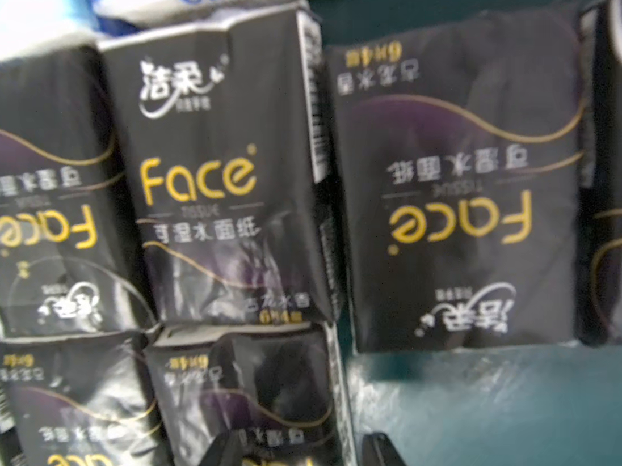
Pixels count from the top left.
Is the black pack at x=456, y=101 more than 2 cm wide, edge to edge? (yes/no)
yes
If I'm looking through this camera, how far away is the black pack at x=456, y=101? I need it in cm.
7.1
